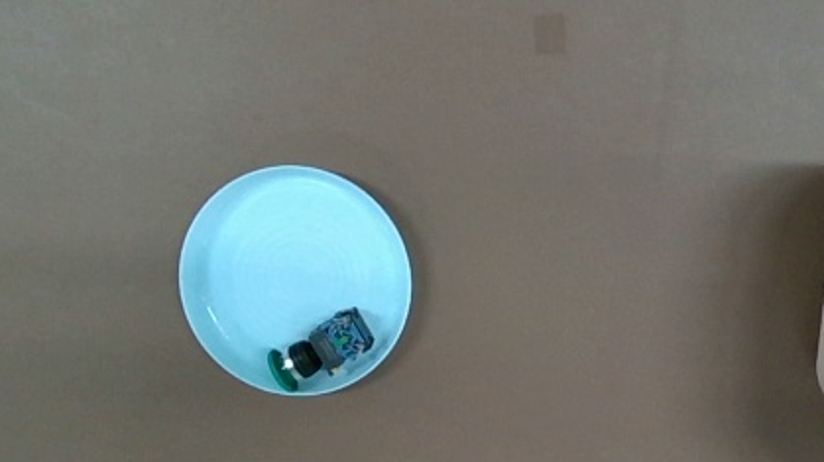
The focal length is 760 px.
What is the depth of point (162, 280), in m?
0.624
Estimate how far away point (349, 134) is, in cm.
60.2
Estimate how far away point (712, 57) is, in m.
0.586
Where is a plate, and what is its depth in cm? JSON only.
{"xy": [290, 248], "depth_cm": 61.3}
